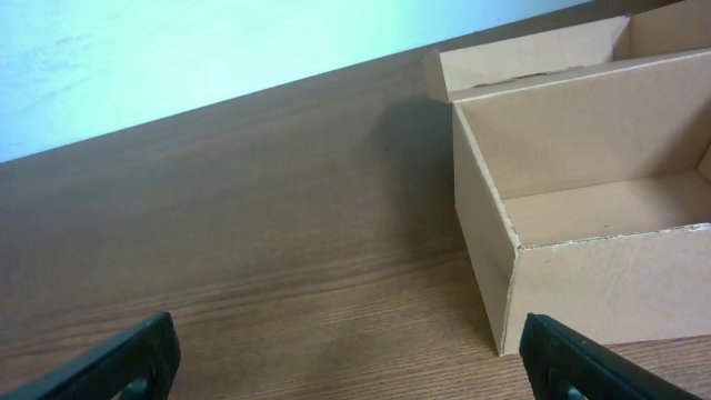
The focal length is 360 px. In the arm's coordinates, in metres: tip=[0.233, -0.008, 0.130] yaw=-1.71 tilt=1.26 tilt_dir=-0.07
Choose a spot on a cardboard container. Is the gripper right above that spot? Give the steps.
Cardboard container: pixel (581, 99)
Where the gripper would land: below the picture
Offset right in the picture ≈ 0.145 m
Offset up in the picture ≈ 0.180 m
Picture right, in the arm's axes = (cos(yaw), sin(yaw)) = (cos(-1.71), sin(-1.71)) = (-0.139, -0.990)
Picture up, in the arm's axes = (-sin(yaw), cos(yaw)) = (0.990, -0.139)
Move = offset right · picture right + offset up · picture up = 0.145 · (-0.139, -0.990) + 0.180 · (0.990, -0.139) = (0.158, -0.169) m
New position = tip + move = (0.233, -0.008) + (0.158, -0.169) = (0.391, -0.177) m
Distance to move = √(0.158² + (-0.169)²) = 0.231 m
Lined up (within 0.02 m)? 0.231 ≥ 0.02, so no
